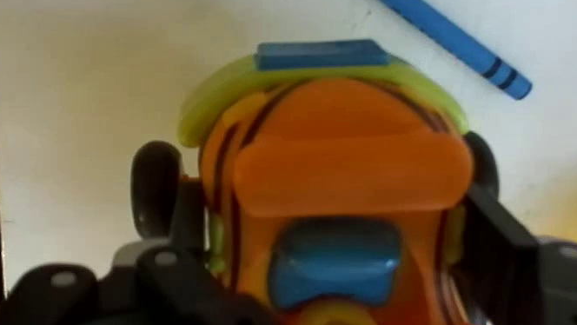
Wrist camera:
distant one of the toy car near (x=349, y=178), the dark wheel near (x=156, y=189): the dark wheel
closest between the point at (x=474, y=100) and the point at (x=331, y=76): the point at (x=331, y=76)
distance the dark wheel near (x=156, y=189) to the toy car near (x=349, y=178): 53 mm
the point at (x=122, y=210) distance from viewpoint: 232 mm
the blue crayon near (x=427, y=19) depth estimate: 202 mm
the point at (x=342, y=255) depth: 144 mm
